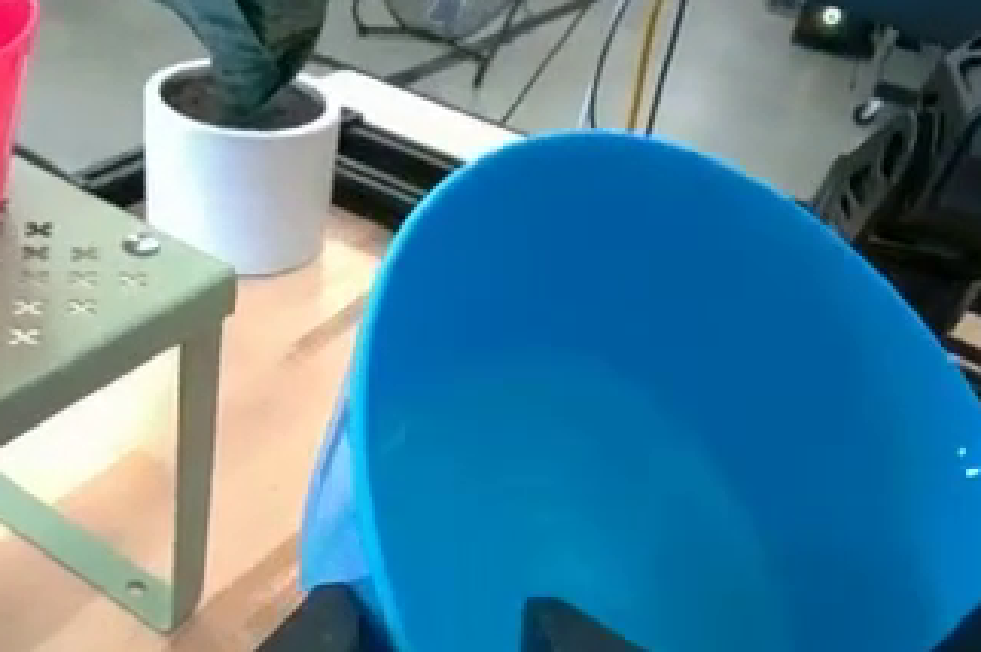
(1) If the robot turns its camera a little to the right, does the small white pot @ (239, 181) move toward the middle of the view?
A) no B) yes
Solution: A
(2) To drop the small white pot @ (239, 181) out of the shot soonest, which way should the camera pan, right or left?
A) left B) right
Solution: B
